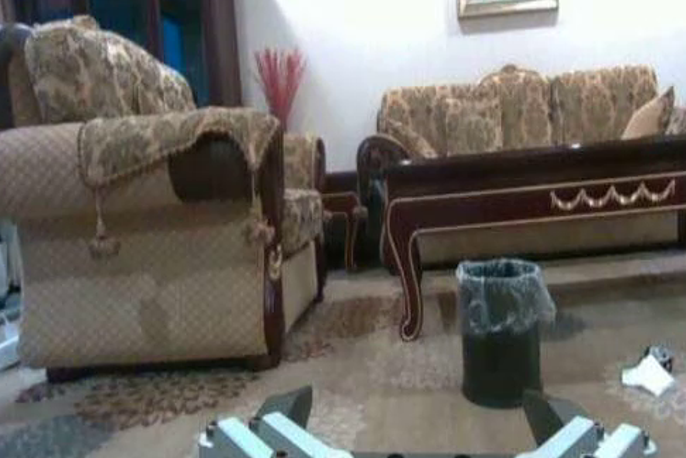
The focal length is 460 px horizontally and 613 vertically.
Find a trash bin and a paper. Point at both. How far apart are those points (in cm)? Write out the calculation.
Trash bin: pixel (504, 294), depth ≈ 114.0 cm
Paper: pixel (648, 375), depth ≈ 121.0 cm
Difference across the image ≈ 43.7 cm
Depth difference = 121.0 − 114.0 = 7.0 cm
Straight-line distance = √(difference across the image² + depth difference²) = √(43.7² + 7.0²) = 44.3 cm
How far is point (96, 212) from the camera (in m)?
1.452
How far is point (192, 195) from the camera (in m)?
1.407
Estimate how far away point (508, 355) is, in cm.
115.7
